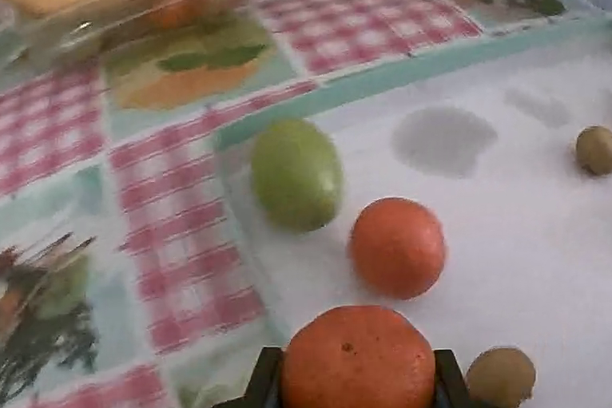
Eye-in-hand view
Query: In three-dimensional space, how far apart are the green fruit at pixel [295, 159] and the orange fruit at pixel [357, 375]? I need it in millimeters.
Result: about 120 mm
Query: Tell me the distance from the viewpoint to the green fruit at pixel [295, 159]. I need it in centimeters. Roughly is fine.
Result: about 20 cm
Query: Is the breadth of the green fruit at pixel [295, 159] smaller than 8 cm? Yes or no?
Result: yes
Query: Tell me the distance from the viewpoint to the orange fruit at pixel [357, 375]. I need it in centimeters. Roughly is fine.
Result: about 9 cm
